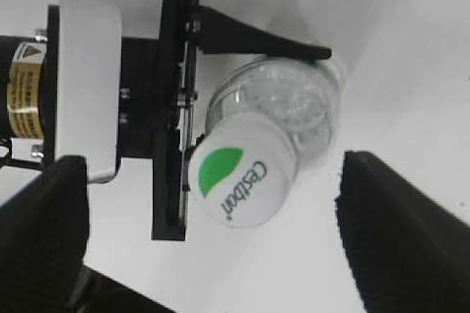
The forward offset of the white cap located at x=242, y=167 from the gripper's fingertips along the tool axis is 0.025 metres.
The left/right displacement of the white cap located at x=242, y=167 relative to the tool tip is 0.009 metres right.
